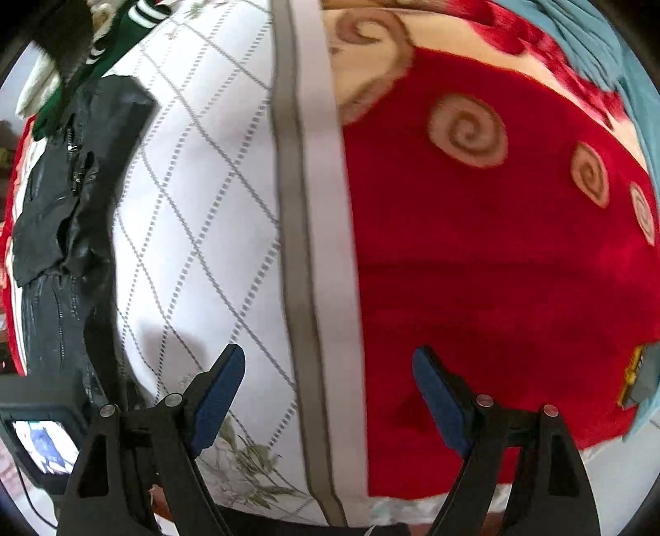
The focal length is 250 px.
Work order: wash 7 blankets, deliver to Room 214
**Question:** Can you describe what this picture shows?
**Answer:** Two black gripper arms with blue-grey pads reach over a white quilted-looking surface and a red blanket with tan swirls, with a black garment and other fabrics around them.

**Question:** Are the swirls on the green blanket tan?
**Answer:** The swirls are tan, but the blanket they are on is red, not green.

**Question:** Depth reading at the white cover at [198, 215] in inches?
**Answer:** 7.2 in

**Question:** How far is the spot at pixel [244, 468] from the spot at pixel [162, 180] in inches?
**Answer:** 11.3 in

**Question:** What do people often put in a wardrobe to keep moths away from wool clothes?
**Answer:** Cedar blocks or lavender sachets

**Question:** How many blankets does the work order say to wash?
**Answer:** 7 blankets

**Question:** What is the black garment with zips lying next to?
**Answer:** It is lying next to a white mattress or cover with a diamond pattern.

